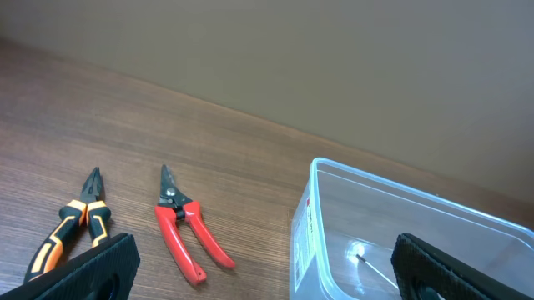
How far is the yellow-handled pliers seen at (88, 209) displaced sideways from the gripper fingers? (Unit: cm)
Left: 17.4 cm
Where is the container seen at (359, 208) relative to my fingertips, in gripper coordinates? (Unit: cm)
Right: 11.8 cm, down: 14.9 cm and forward: 21.0 cm
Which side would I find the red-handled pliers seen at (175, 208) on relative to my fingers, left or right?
Left
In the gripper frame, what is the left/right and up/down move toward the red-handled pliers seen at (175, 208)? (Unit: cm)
Left: 10.4 cm and down: 12.2 cm
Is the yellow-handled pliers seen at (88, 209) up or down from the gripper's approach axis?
Down
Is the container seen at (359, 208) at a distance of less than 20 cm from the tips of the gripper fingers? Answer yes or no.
No
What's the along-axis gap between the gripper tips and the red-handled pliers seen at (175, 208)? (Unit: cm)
17.5 cm
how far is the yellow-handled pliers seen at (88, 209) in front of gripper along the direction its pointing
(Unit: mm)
137 mm
